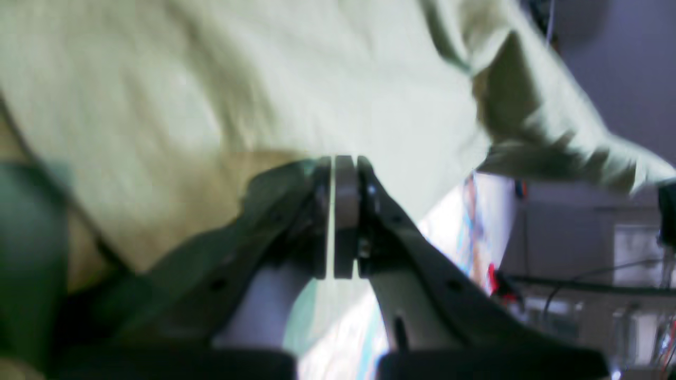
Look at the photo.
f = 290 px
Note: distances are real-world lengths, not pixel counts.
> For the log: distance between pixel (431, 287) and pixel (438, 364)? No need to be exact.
2 cm
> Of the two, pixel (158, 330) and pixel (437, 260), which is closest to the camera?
pixel (158, 330)
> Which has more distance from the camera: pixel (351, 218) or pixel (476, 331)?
pixel (351, 218)
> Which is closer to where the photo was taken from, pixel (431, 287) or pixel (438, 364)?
pixel (438, 364)
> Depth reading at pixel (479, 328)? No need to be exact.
5 cm
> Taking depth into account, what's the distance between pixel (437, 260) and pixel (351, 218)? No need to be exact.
3 cm
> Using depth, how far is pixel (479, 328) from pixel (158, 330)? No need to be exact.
6 cm
